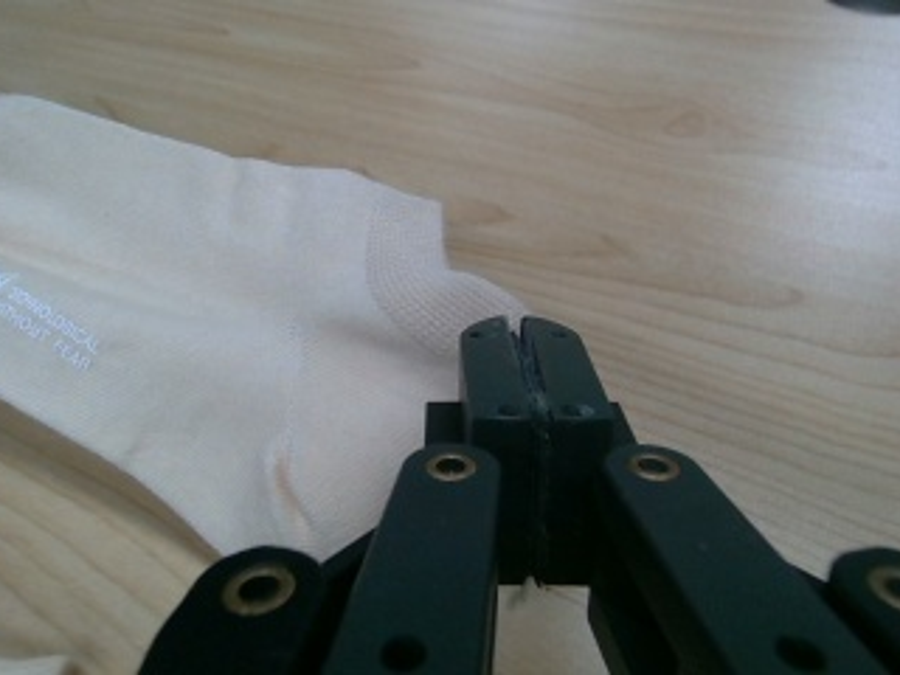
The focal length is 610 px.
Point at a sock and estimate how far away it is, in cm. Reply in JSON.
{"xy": [206, 302], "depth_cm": 14.5}
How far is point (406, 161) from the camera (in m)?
0.205
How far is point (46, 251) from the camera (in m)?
0.160
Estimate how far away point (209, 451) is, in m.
0.122
